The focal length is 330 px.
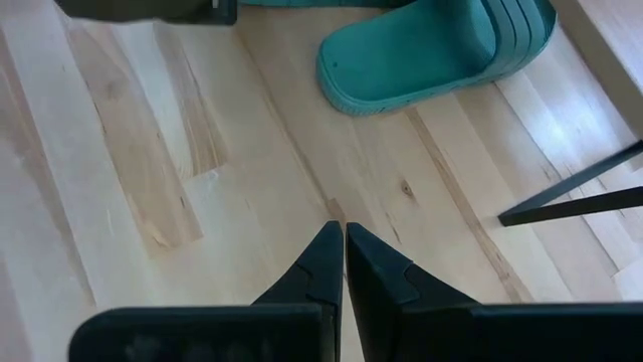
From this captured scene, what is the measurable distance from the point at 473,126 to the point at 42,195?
381mm

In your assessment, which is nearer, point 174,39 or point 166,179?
point 166,179

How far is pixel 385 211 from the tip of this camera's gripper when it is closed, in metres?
0.18

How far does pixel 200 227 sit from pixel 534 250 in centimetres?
29.4

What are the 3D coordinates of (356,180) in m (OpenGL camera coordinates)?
(0.032, 0.000, -0.290)

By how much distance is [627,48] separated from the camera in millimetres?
172

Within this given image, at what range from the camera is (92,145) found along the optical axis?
10.64 inches

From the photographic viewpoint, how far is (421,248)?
28.2cm

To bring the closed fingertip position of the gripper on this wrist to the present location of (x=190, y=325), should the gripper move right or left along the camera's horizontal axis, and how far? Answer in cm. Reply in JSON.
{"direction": "left", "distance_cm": 2.4}

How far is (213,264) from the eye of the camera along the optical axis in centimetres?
25.7

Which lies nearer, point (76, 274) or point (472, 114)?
point (76, 274)

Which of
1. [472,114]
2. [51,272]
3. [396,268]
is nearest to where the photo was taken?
[396,268]

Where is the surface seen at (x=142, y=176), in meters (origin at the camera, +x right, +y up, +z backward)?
(-0.146, 0.003, -0.268)

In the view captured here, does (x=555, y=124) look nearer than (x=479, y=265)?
No

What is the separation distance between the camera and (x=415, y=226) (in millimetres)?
286

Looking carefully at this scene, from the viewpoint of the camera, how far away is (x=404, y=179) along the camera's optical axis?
11.65 inches

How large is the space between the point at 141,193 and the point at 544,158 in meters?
0.37

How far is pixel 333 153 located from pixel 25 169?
0.824 ft

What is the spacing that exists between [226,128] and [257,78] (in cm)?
5.6

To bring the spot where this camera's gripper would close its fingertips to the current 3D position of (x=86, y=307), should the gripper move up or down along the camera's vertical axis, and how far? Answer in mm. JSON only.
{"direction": "down", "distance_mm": 76}

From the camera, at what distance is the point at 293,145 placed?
0.29 meters

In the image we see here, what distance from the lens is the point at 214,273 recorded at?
256 millimetres

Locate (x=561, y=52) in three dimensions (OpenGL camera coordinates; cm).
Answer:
(26.4, 14.0, -35.5)

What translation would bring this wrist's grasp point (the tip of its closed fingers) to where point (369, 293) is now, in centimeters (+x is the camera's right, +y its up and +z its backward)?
(0.1, -0.7, 3.5)

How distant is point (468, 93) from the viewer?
12.90 inches

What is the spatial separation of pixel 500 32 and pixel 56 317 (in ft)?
1.31

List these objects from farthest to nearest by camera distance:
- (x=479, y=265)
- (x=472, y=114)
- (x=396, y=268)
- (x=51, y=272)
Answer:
1. (x=472, y=114)
2. (x=479, y=265)
3. (x=51, y=272)
4. (x=396, y=268)
